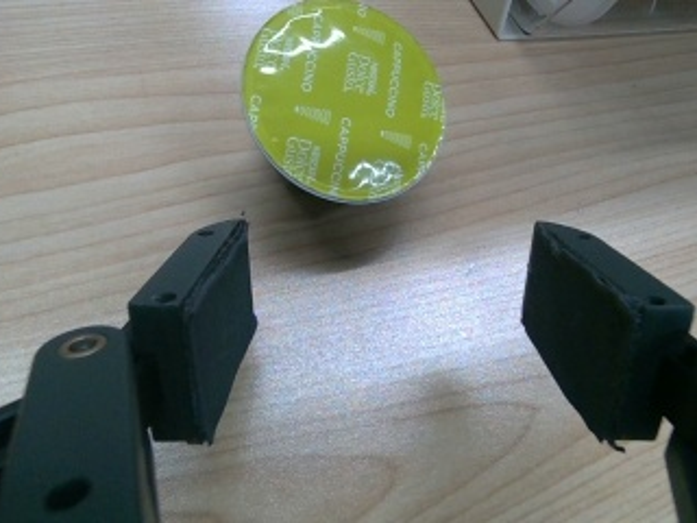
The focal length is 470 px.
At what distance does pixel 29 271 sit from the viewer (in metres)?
0.120

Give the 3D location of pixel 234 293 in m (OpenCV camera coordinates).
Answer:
(-0.022, 0.006, 0.092)

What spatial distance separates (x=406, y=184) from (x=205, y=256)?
5.6cm

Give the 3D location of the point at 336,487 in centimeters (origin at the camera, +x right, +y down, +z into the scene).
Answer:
(-0.3, 5.0, 10.5)

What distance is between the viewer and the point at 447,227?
146 millimetres

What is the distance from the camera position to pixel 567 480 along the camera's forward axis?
0.112m

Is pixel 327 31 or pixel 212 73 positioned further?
pixel 212 73

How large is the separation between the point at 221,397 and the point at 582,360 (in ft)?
0.212

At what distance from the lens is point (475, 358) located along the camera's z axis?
125 mm

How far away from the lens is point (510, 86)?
0.611 feet

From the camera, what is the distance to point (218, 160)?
146 mm

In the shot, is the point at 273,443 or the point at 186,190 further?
the point at 186,190

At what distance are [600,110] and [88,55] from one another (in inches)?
7.54

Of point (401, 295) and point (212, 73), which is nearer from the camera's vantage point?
point (401, 295)

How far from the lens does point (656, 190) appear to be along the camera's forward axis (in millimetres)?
168

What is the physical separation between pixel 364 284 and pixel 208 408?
0.063 meters

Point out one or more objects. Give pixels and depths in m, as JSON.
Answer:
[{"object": "yellow-green coffee capsule", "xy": [349, 103], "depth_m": 0.117}]

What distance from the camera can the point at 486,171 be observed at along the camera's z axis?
0.160 meters
